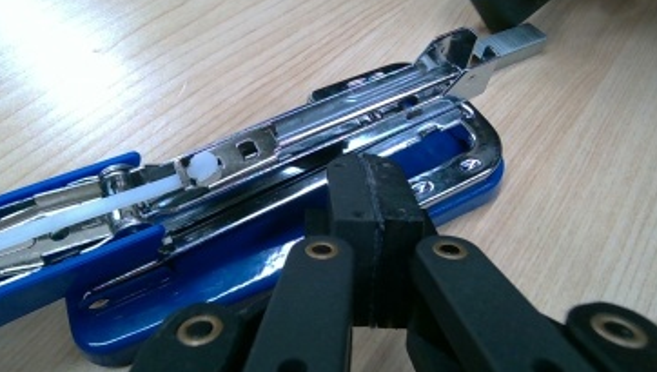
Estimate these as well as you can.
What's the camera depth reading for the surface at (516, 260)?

approx. 119 mm

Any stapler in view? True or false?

true

